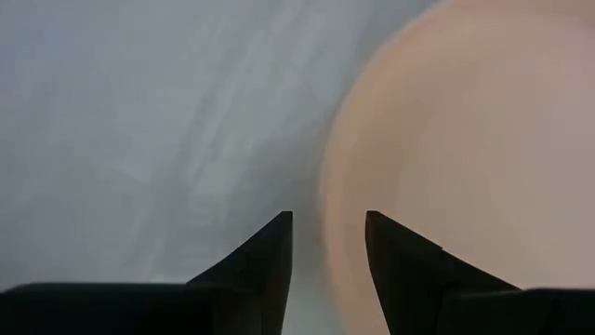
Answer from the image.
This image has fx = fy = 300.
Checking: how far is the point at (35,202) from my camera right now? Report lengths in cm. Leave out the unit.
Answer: 12.2
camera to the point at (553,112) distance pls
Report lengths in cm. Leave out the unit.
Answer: 14.0
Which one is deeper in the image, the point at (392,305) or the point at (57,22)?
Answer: point at (57,22)
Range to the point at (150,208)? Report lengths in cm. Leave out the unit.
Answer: 12.6
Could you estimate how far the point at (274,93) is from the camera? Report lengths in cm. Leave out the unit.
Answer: 13.0
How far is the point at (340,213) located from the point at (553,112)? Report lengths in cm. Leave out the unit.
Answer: 11.1
